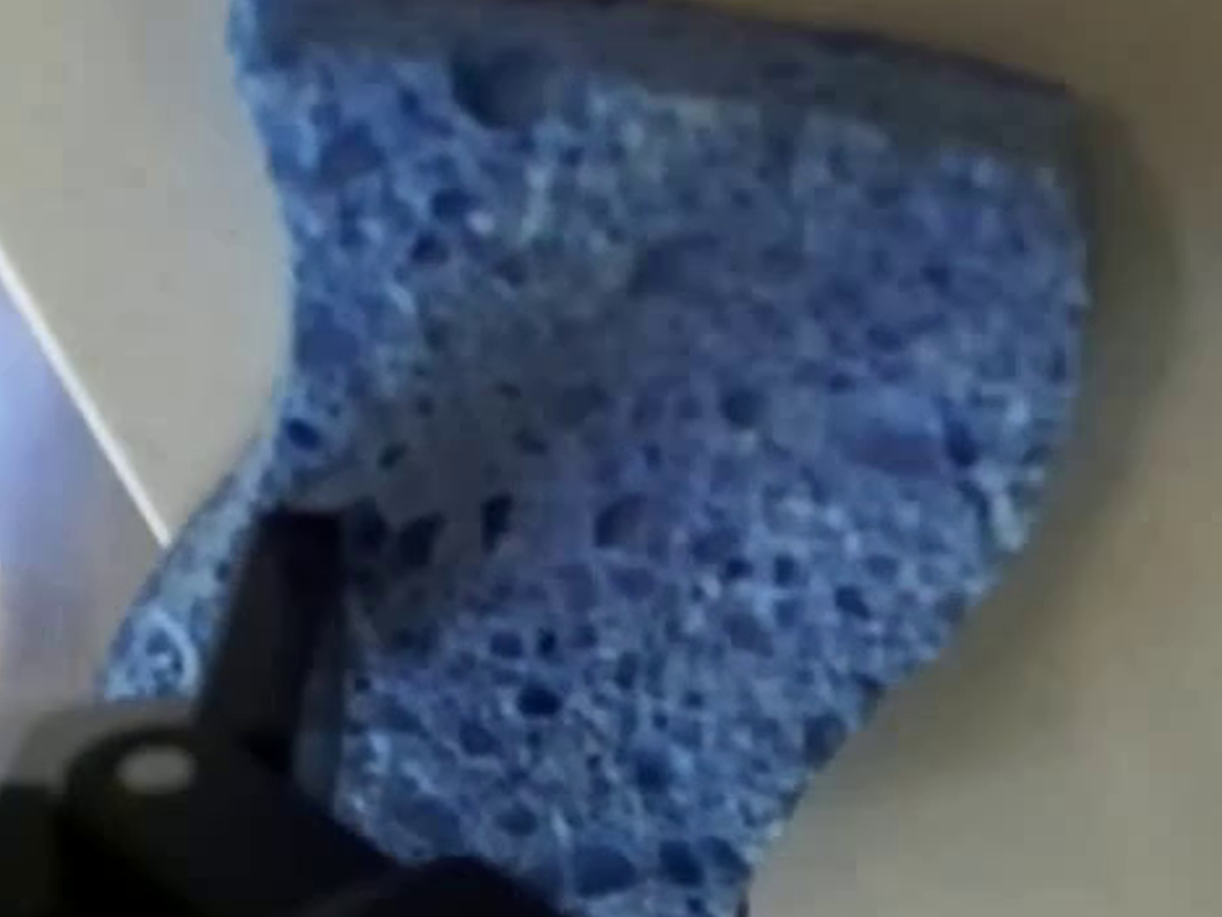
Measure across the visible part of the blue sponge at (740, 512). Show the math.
Real size: about 6.4 cm
Opposite edges: (261, 429), (1010, 560)
Size in pixels = sqrt((1010 - 261)^2 + (560 - 429)^2) = 760 px
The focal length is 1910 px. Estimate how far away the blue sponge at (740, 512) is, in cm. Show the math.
Distance from the camera = focal length * real size / size in pixels = 1910 * 6.4 / 760 = 16.1 cm
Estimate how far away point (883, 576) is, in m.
0.163
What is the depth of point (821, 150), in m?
0.146
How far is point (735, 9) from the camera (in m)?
0.150
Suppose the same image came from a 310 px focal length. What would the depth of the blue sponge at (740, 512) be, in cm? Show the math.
Distance from the camera = focal length * real size / size in pixels = 310 * 6.4 / 760 = 2.6 cm
